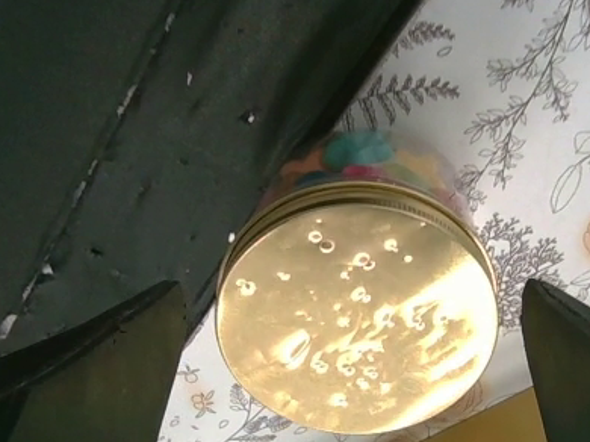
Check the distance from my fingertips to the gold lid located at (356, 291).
18 millimetres

